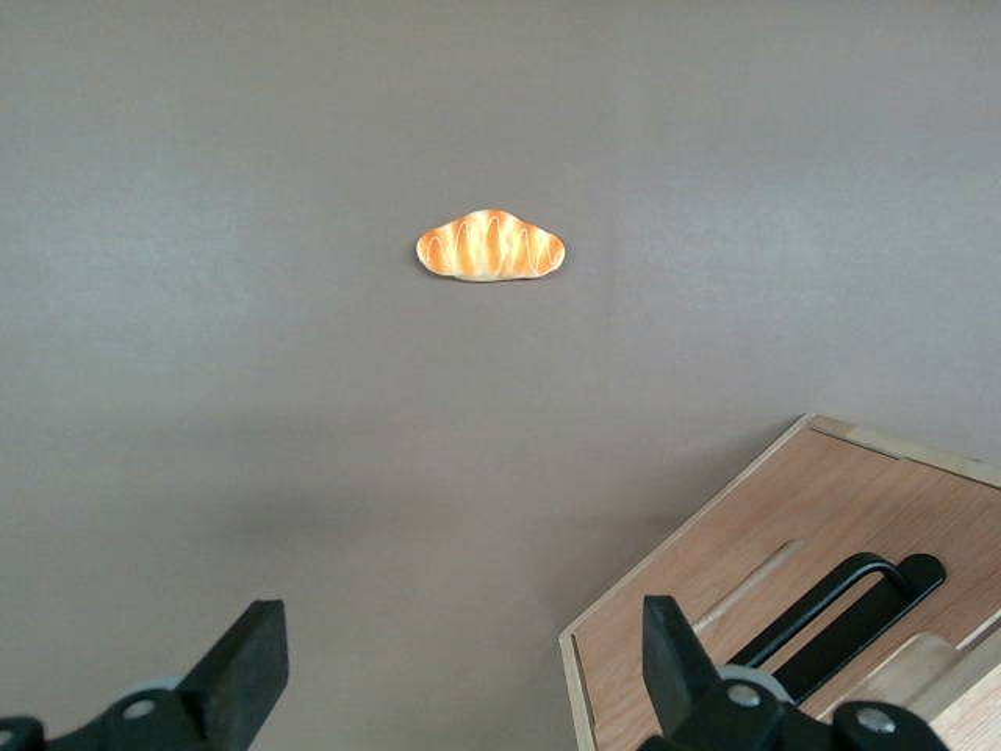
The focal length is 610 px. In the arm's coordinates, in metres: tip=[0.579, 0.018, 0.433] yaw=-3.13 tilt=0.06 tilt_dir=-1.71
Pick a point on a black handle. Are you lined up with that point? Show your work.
Black handle: pixel (868, 621)
Going straight down, the gripper lands at: (486, 387)
Gap right in the image ~ 0.231 m
Gap up in the image ~ -0.112 m
Image right, in the arm's axes = (cos(yaw), sin(yaw)) = (cos(-3.13), sin(-3.13)) = (-1.000, -0.012)
Image up, in the arm's axes = (-sin(yaw), cos(yaw)) = (0.012, -1.000)
Move = gap right * image right + gap up * image up = 0.231 * (-1.000, -0.012) + (-0.112) * (0.012, -1.000) = (-0.232, 0.109) m
Goal = tip + move = (0.579, 0.018) + (-0.232, 0.109) = (0.347, 0.127) m
Distance to move = sqrt((-0.232)**2 + 0.109**2) = 0.256 m
Lined up (within 0.02 m)? 0.256 >= 0.02, so no
